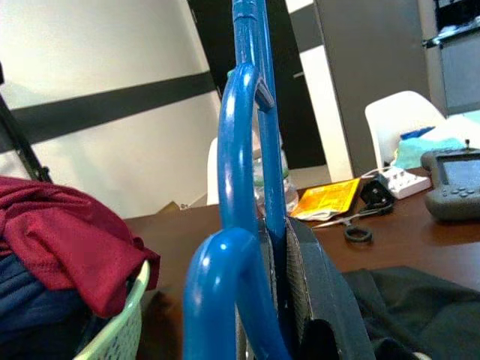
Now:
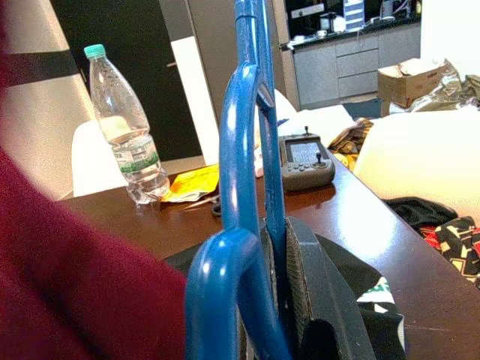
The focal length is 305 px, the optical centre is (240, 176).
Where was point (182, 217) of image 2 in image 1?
hidden
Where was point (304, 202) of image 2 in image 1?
[469, 236]
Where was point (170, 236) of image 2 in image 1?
hidden
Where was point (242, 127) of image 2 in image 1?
moved
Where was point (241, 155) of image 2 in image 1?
moved
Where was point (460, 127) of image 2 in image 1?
out of view
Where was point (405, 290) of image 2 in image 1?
out of view
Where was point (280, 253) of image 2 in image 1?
on the gripper
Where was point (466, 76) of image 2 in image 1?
out of view
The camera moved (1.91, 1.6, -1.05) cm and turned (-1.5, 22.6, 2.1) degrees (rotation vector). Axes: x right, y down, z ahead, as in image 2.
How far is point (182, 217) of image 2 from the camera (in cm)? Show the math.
Match in image 1: hidden, so can't triangulate
Depth by eye ≈ 52.6 cm
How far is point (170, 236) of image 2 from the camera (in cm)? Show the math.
Match in image 1: hidden, so can't triangulate
Depth by eye ≈ 47.8 cm
